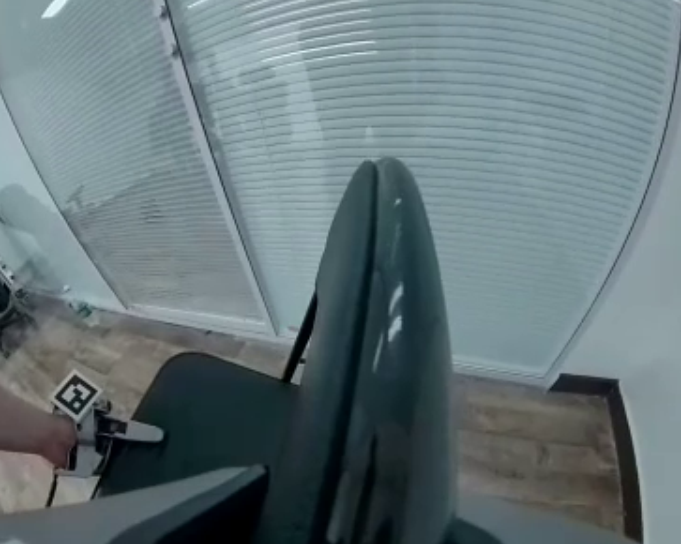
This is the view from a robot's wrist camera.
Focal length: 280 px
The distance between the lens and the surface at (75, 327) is 1.467 m.
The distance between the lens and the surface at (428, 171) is 0.665 m.
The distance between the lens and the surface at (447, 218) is 0.715 m.
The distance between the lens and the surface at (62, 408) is 0.279 m.
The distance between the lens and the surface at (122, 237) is 1.090 m.
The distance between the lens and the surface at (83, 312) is 1.536 m.
